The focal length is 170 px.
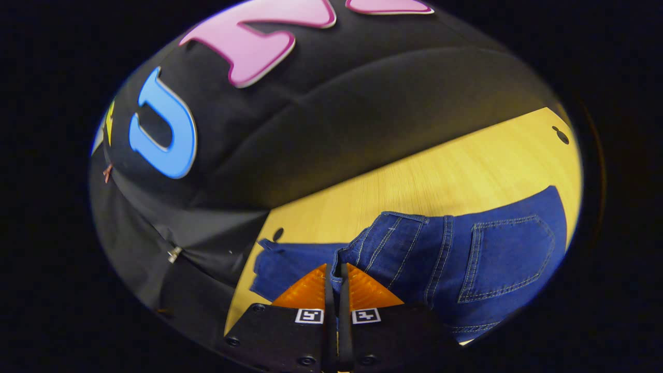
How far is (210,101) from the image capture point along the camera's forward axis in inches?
7.54

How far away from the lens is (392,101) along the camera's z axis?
22.9 cm

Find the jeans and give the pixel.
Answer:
(450, 259)

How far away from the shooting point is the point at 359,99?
0.227 meters

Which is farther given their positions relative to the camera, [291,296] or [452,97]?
[452,97]

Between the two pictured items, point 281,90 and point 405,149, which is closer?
point 281,90

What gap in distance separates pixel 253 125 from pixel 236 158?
4.43 inches

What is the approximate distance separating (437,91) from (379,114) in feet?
0.416

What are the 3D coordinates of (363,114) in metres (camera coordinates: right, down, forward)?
(0.054, -0.150, 0.255)

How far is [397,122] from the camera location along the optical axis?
26.8cm

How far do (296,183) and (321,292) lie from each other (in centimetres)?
37.7

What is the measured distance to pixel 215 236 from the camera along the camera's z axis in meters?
0.547

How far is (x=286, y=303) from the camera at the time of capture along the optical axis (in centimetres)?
7.1

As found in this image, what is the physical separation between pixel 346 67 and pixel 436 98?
17.1cm

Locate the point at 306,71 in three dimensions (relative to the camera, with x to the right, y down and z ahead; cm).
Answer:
(-3.7, -19.6, 17.9)

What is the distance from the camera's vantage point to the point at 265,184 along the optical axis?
0.430 m

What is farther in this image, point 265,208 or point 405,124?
point 265,208

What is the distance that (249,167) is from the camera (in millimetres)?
358
